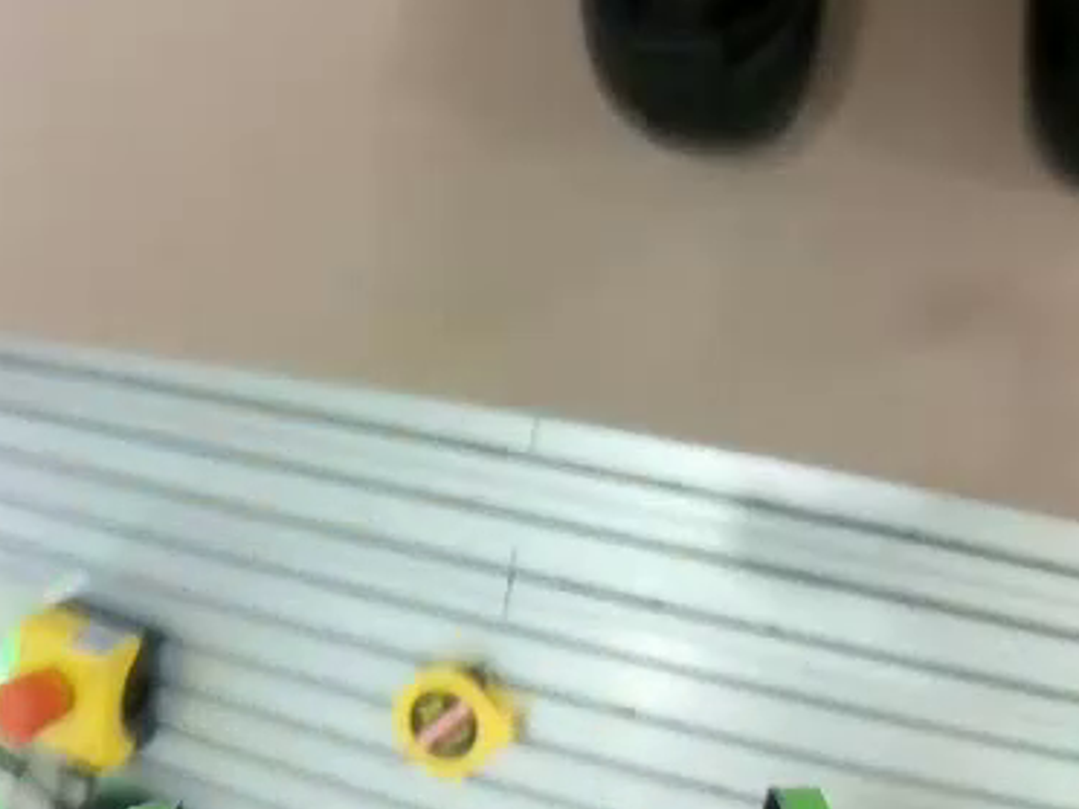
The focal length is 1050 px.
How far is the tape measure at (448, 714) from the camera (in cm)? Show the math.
Actual size ~ 5.7 cm
Edge pixels: (415, 682), (491, 757)
Size in pixels = sqrt((491 - 415)**2 + (757 - 682)**2) = 107 px
Distance from the camera = focal length * actual size / size in pixels = 1050 * 5.7 / 107 = 55.9 cm
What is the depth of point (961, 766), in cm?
47.7
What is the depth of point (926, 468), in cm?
33.3
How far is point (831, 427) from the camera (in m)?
0.342
